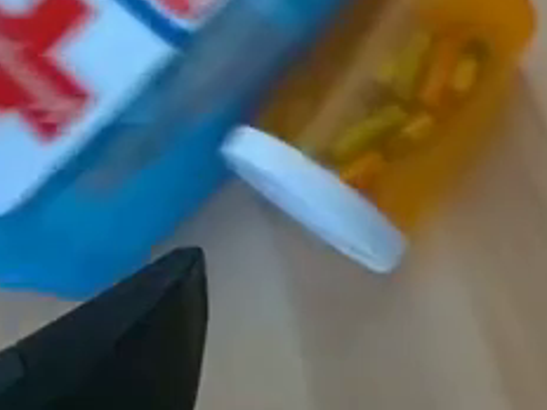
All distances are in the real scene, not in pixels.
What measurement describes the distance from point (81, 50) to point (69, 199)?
34 mm

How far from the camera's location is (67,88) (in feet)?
0.586

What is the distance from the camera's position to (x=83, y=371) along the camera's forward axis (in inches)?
2.85

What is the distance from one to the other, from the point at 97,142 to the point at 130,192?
1.5 centimetres

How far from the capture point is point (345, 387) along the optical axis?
217 mm

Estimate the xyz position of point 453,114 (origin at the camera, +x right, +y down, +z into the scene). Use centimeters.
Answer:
(4.7, -2.4, 19.6)

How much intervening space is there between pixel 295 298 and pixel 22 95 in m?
0.096

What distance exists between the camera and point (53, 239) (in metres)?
0.182

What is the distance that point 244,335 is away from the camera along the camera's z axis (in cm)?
22.7

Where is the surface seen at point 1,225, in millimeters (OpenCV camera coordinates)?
(-60, 4, 176)

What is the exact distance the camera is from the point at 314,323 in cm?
22.4

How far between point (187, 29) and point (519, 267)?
116 mm

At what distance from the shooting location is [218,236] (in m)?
0.237

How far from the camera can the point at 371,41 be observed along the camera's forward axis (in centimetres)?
19.2

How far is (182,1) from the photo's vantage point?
0.178 metres

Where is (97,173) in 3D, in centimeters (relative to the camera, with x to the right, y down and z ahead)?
(-4.0, -0.8, 17.9)

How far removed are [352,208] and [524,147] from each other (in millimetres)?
73

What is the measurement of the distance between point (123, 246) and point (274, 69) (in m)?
0.057
